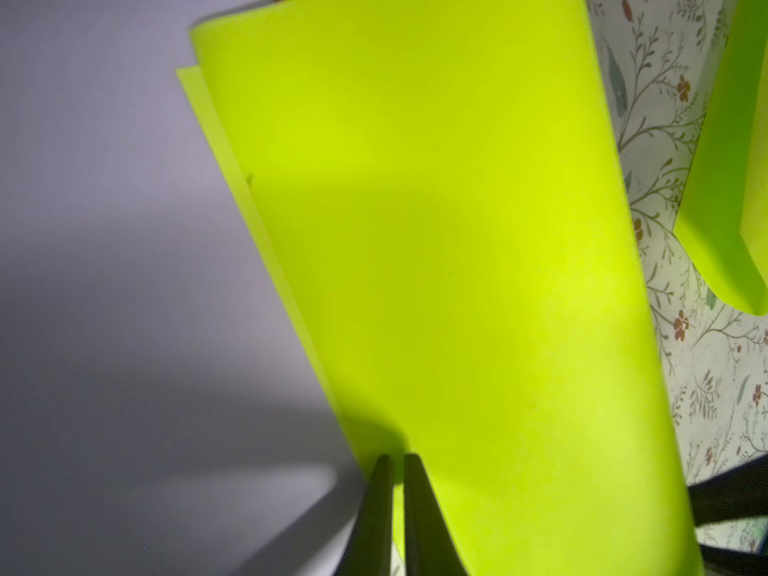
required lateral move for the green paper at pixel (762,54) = Right
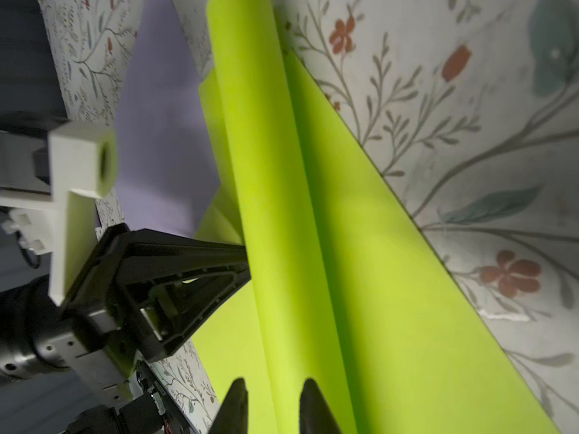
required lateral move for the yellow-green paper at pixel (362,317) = Right
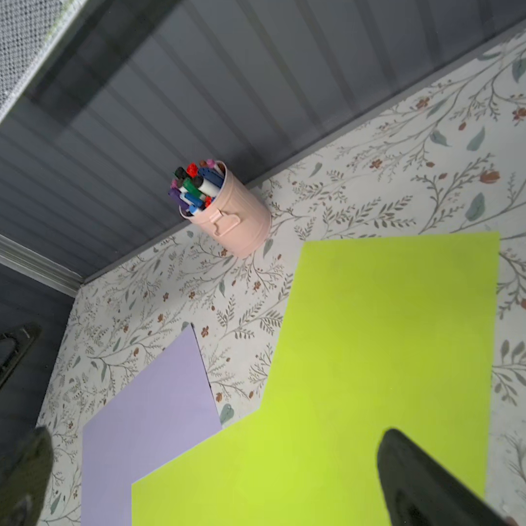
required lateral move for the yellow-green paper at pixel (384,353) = Right
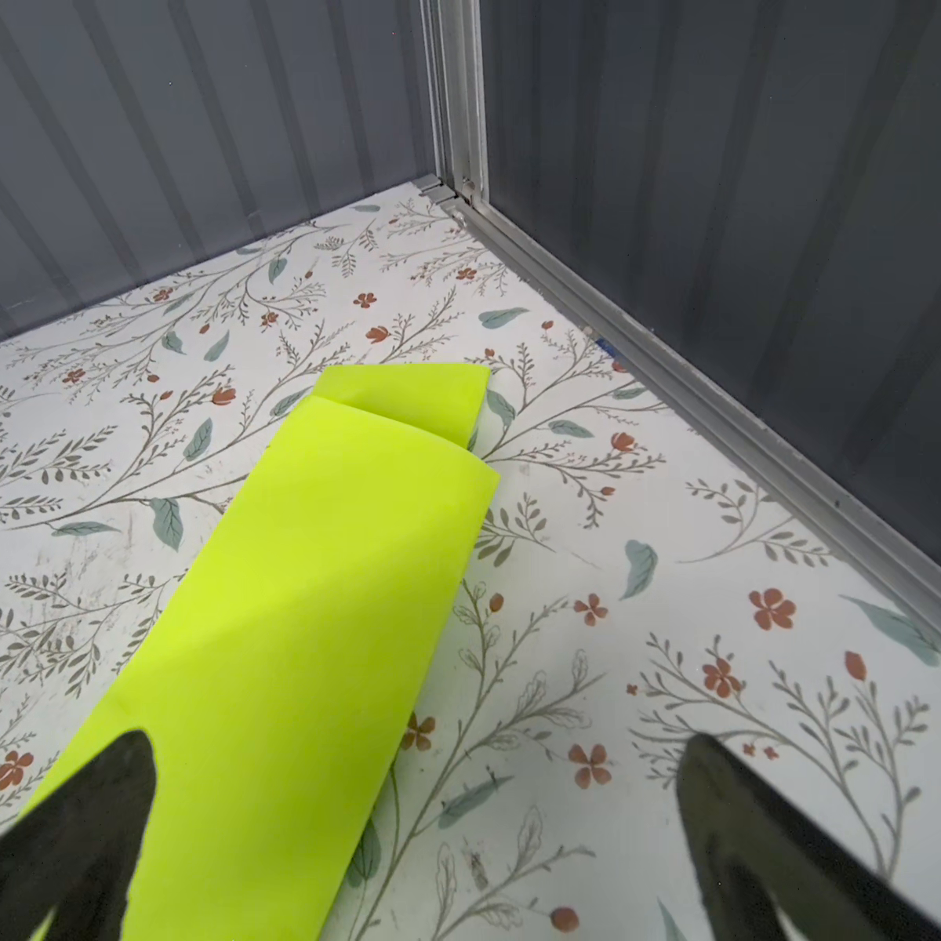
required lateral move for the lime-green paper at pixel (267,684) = Left
